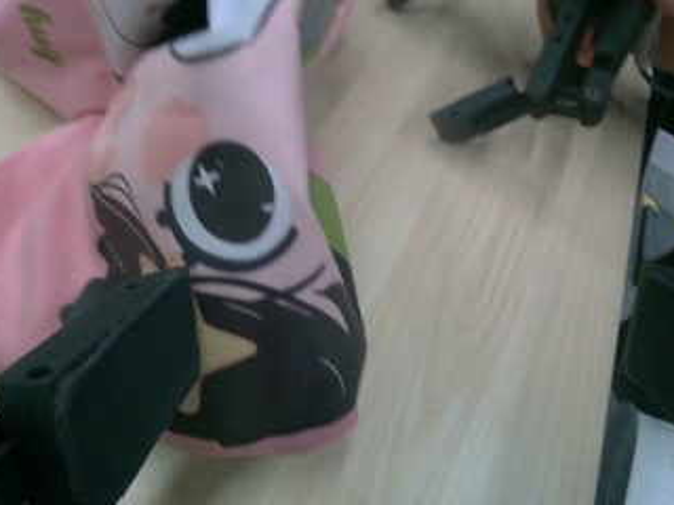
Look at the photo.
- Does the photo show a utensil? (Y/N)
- N
- camera to point (445, 51) distance pls
- I'd say 0.258 m.
- From the cloth at (226, 243), how far is point (222, 468)? Answer none if you can't see it.
- Best guess: 0.079 m.
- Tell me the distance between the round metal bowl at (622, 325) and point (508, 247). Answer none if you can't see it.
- none
